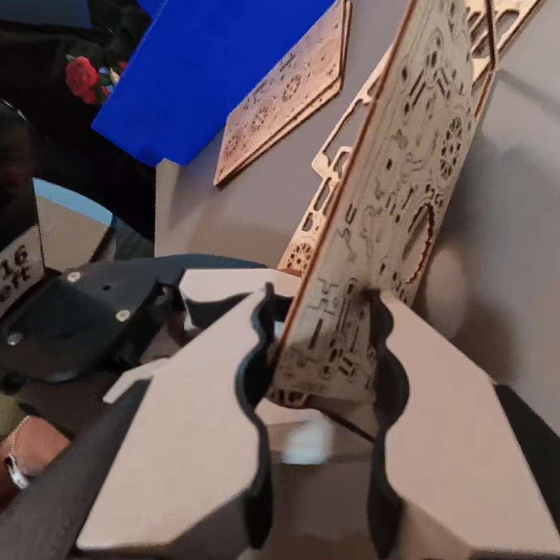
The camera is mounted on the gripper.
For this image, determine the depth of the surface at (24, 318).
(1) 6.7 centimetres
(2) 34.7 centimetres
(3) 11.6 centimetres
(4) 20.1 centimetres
4
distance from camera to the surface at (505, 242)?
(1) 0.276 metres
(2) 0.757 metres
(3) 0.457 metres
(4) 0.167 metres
4
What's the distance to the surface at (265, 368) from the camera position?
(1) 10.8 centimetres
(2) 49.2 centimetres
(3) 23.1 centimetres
1
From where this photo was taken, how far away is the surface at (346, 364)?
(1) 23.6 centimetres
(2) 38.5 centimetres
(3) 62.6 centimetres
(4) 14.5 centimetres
4
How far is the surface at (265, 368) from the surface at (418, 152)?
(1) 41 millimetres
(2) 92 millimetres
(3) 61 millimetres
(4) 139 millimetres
2
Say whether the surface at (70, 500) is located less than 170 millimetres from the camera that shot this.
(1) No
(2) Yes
2
